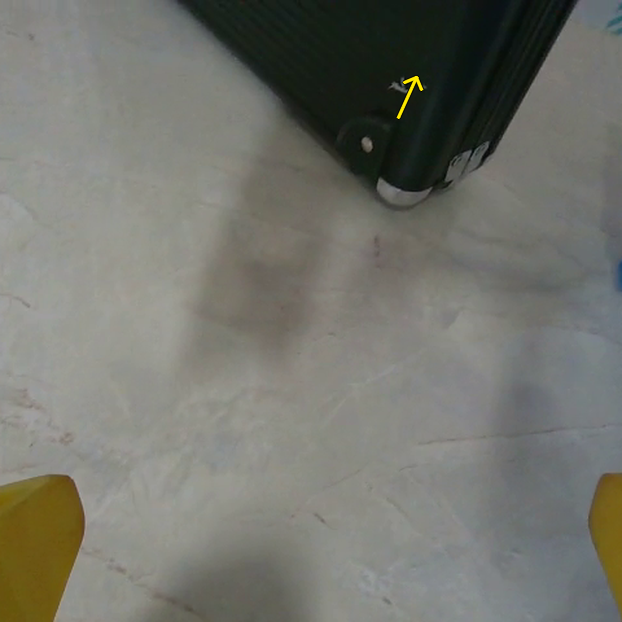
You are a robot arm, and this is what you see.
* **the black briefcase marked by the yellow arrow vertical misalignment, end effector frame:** 6.9 cm up
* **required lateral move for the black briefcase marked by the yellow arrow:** right
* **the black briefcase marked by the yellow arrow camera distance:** 16.1 cm
